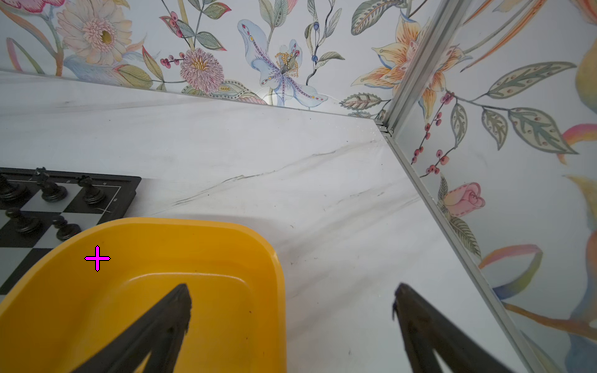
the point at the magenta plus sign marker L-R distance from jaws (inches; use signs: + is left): +5.8
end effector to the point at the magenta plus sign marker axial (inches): 2.2
